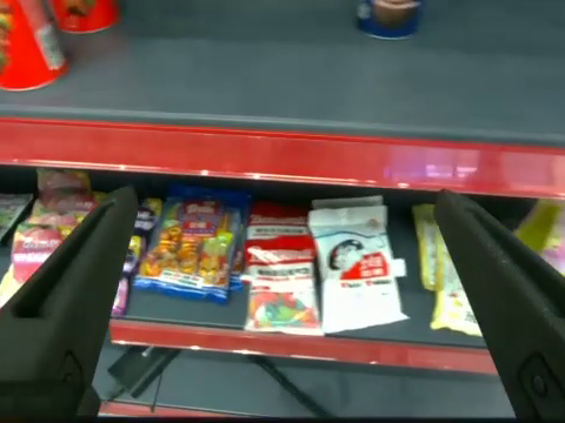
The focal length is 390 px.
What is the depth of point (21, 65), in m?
0.330
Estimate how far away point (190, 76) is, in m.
0.358
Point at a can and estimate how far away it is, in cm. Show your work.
Position in the image: (386, 17)
Opposite edges: (357, 19), (418, 19)
Apparent size = 418 - 357 = 61 px
True size ≈ 6.2 cm
Distance from the camera = focal length * true size / apparent size = 390 * 6.2 / 61 = 39.6 cm
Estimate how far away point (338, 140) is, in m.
0.303
